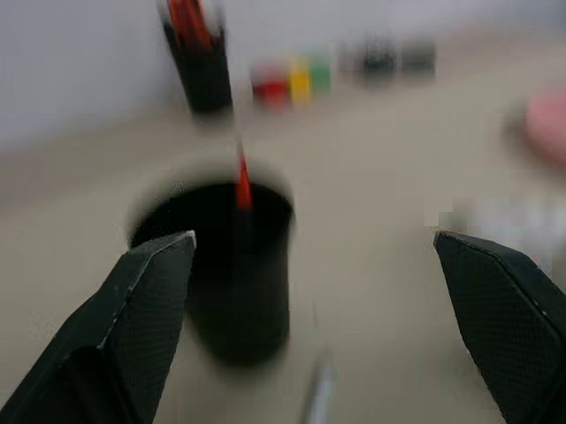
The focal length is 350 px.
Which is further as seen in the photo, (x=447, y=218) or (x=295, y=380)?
(x=447, y=218)

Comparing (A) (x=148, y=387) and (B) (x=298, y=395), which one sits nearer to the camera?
(A) (x=148, y=387)

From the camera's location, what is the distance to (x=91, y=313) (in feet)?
0.202

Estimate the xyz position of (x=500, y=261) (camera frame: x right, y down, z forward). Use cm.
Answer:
(4.6, 1.0, 7.3)

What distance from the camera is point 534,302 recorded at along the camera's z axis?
6.3 cm

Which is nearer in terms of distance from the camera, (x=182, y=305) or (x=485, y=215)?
(x=182, y=305)

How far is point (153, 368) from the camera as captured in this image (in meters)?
0.072

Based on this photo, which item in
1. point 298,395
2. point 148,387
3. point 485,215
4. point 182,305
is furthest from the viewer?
point 485,215

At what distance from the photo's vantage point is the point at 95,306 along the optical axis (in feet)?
0.206

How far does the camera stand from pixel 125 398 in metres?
0.062

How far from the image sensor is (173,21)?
42.5cm

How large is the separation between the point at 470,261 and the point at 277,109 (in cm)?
48.3

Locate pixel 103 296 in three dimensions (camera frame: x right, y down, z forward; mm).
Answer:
(-34, 16, 65)

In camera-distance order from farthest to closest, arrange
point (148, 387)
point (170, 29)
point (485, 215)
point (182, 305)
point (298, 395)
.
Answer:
point (170, 29), point (485, 215), point (298, 395), point (182, 305), point (148, 387)

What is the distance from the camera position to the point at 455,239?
92mm

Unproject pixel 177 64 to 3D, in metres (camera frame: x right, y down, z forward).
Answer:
(-0.143, -0.201, 0.467)

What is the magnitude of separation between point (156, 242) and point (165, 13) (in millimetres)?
439

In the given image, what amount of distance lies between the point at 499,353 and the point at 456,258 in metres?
0.026

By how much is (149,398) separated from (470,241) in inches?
3.22

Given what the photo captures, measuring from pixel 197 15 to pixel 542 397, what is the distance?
48.1 cm

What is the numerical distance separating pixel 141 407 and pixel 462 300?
0.256 ft

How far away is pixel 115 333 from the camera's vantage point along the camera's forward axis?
0.193ft

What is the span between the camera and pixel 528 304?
0.208 feet
